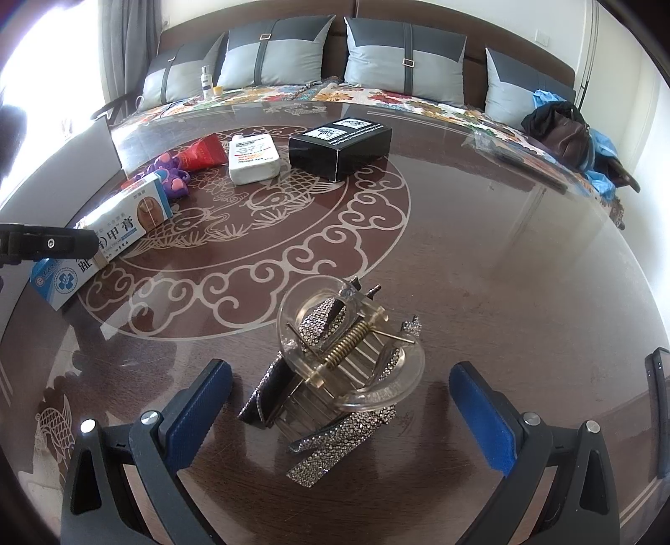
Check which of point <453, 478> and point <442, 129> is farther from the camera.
point <442, 129>
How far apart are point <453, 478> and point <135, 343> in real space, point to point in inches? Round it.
7
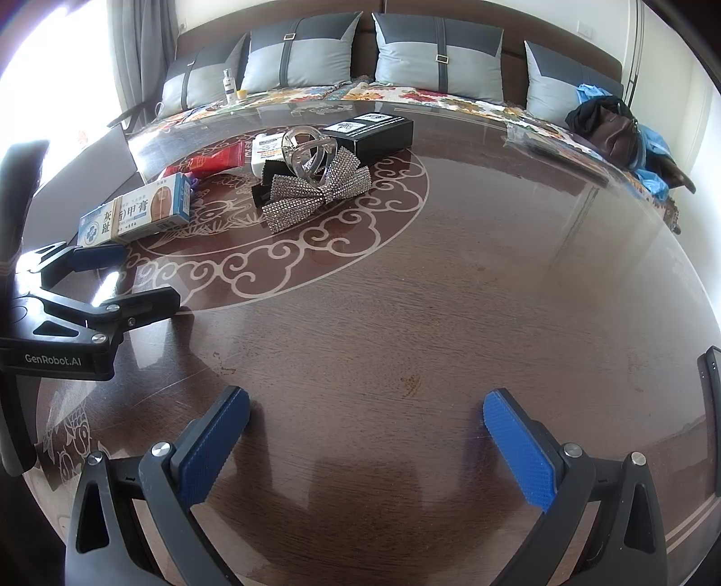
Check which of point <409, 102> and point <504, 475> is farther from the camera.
point <409, 102>
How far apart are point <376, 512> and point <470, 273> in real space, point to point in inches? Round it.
5
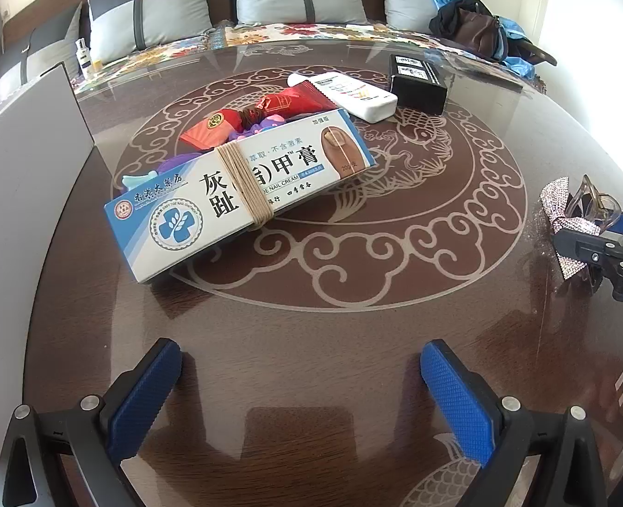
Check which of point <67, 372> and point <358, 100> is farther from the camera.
point <358, 100>
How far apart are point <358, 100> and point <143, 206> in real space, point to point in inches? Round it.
8
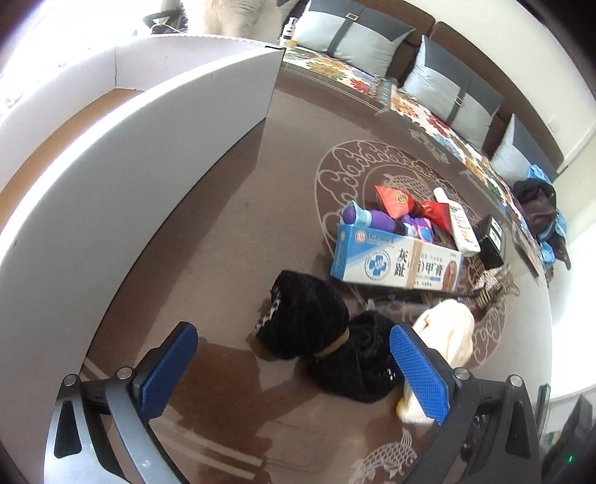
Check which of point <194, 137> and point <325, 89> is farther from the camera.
point <325, 89>
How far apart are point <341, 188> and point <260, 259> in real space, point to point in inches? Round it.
5
